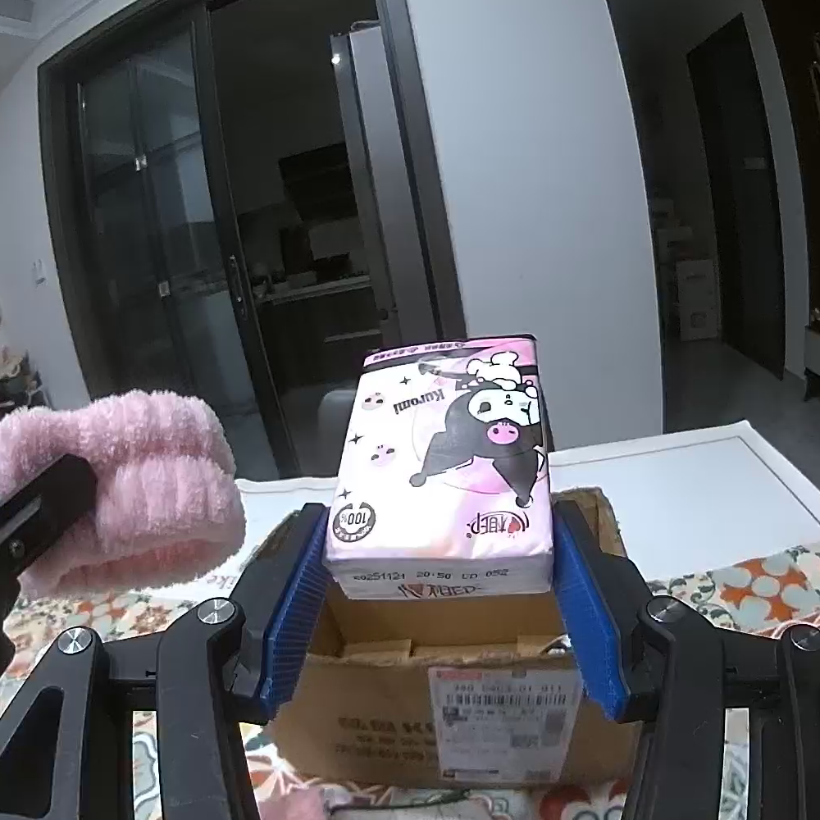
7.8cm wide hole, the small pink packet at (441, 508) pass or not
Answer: Yep.
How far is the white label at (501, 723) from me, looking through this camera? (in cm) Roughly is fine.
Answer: Estimated at 22cm.
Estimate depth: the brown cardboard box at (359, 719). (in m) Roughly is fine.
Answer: The depth is 0.23m.
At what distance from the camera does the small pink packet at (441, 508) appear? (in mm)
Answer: It's roughly 109mm from the lens.
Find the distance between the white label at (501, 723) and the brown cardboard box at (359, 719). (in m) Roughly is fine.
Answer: Straight line: 0.08m.
